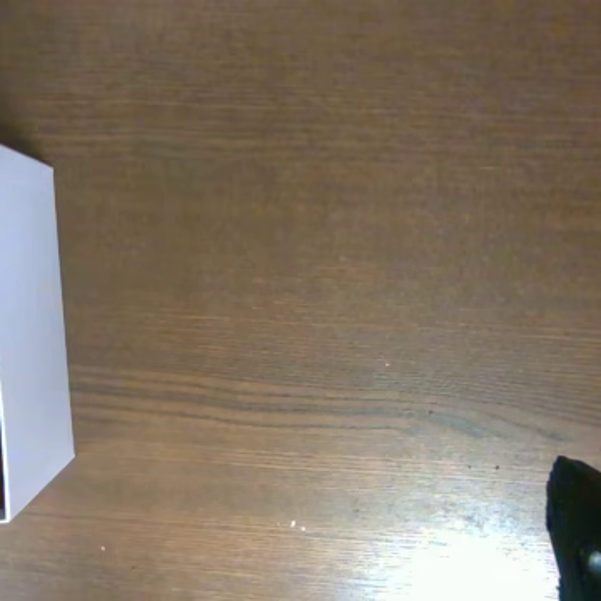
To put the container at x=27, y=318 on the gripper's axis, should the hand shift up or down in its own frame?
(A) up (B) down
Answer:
B
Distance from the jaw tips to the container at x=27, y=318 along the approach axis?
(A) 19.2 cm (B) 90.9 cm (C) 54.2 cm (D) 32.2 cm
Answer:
A
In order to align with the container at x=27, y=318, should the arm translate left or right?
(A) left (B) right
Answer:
A
